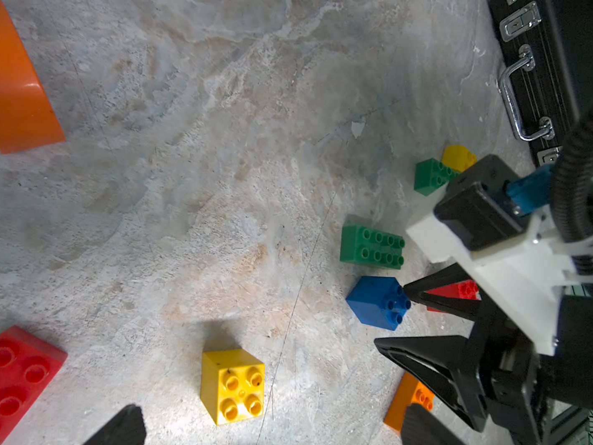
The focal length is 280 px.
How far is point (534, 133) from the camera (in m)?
0.441
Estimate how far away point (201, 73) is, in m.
0.208
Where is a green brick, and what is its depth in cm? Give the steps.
Position in the image: (370, 247)
Endpoints: (369, 265), (375, 230)
Size in pixels = √((375 − 369)² + (265 − 230)²) = 36 px
True size ≈ 3.1 cm
Distance = focal length × true size ÷ size in pixels = 280 × 3.1 ÷ 36 = 24.1 cm
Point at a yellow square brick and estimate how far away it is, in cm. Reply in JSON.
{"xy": [231, 388], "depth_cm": 17.0}
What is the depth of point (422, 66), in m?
0.335
